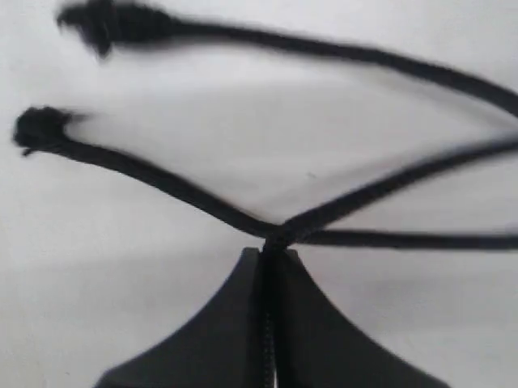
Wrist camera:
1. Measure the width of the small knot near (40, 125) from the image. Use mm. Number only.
18
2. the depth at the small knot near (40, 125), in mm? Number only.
146
